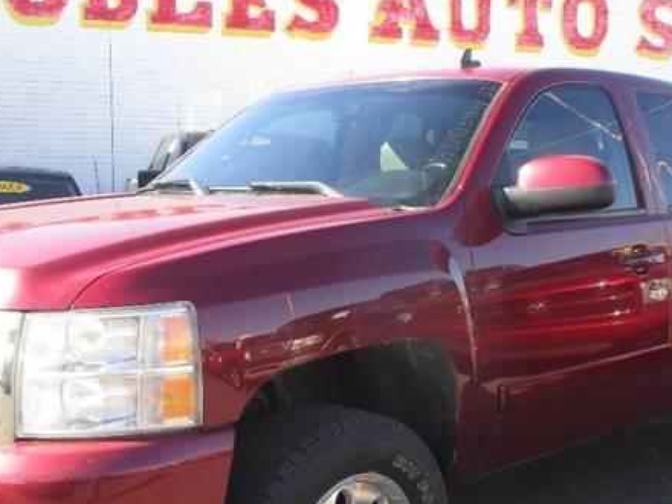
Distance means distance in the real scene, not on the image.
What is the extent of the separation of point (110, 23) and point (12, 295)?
14886mm

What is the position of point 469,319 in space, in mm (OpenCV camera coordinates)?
(423, 215, 3143)

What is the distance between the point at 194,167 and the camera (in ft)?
13.7

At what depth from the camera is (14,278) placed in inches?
97.3

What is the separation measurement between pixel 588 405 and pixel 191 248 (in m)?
1.81

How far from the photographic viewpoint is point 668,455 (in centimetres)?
524

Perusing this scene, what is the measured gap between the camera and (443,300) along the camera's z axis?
10.0 feet

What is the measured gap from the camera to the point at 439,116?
367 cm

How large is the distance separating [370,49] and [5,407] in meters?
16.3

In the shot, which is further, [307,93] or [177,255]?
[307,93]

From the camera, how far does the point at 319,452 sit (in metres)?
2.68

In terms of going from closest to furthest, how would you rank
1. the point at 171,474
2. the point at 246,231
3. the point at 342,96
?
the point at 171,474, the point at 246,231, the point at 342,96

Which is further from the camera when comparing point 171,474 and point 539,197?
point 539,197

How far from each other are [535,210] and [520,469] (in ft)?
7.02

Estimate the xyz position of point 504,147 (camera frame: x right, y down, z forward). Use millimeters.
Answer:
(593, -366, 3503)

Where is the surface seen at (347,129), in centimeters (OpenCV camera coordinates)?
(5, -47, 388)

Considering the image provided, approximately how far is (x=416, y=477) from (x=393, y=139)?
1.32 metres

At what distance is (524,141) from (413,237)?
870mm

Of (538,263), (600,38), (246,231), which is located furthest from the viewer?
(600,38)

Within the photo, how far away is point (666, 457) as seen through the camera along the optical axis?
521 centimetres

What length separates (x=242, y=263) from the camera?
8.59 feet

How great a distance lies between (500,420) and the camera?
3343 millimetres

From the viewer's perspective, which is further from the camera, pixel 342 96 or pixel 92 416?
pixel 342 96
